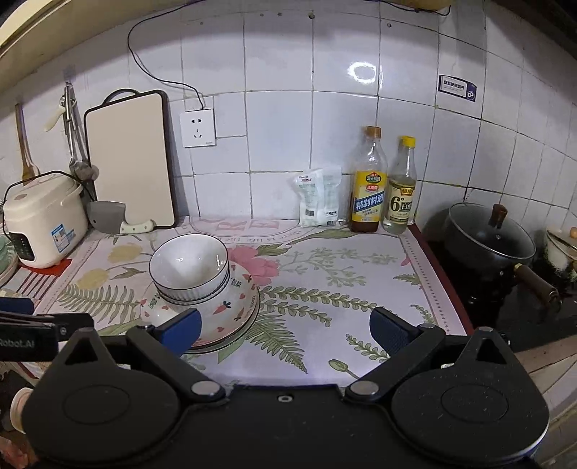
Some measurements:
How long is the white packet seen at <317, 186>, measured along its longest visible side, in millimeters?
137 mm
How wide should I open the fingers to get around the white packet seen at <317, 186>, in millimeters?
94 mm
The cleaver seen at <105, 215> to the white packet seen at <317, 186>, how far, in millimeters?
607 mm
